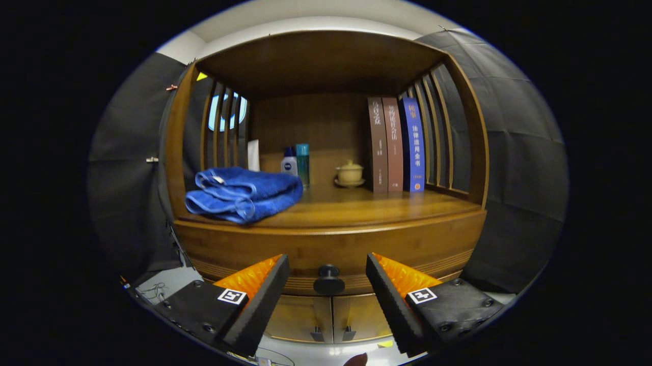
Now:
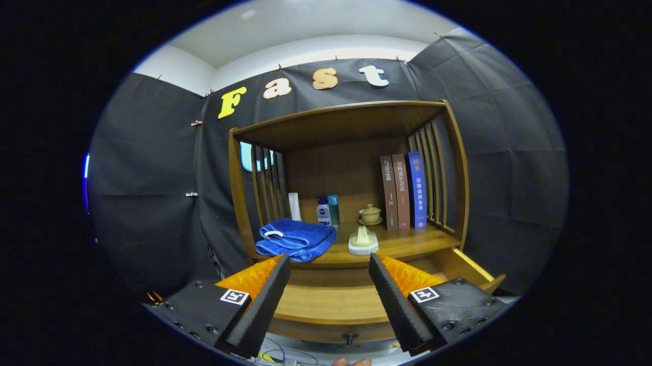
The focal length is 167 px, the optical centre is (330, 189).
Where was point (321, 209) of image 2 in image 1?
[287, 163]
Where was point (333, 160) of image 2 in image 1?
[307, 109]
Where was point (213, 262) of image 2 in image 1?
[173, 241]
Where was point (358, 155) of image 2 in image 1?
[338, 106]
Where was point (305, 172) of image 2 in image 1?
[272, 122]
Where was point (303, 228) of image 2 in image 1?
[255, 176]
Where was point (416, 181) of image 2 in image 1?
[413, 129]
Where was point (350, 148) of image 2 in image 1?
[330, 98]
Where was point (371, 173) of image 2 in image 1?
[353, 127]
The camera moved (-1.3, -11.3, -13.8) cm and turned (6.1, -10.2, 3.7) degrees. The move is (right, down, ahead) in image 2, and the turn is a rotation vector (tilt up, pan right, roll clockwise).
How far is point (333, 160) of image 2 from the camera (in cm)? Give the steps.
Same point in image 1: (307, 109)
Lens distortion: too large to triangulate
Estimated depth: about 66.8 cm
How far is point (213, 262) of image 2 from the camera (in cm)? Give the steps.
Same point in image 1: (173, 241)
Lens distortion: too large to triangulate
Estimated depth: about 103.2 cm
